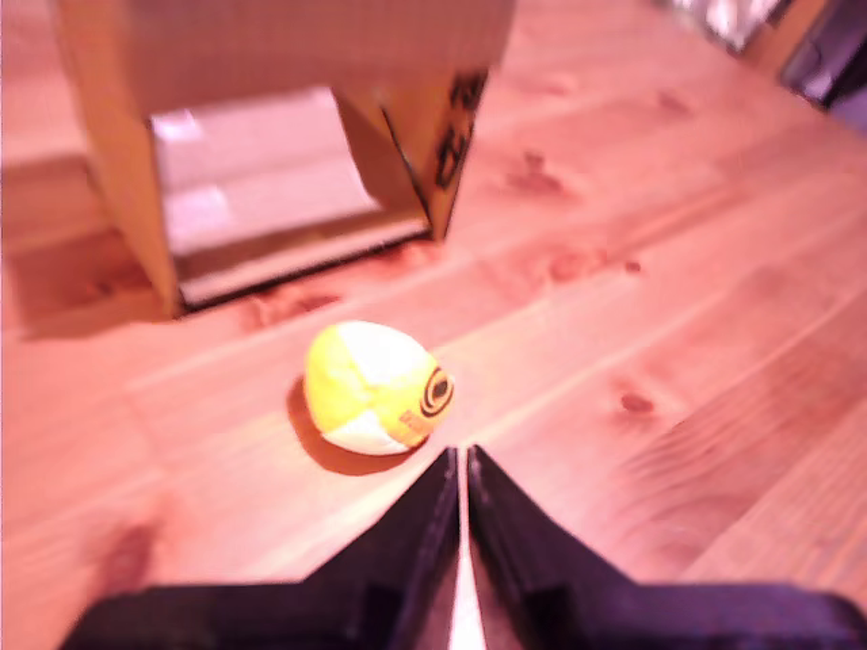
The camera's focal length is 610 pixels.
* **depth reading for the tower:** 30.7 cm
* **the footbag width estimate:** 5.6 cm
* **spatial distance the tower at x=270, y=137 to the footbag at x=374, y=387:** 15.9 cm
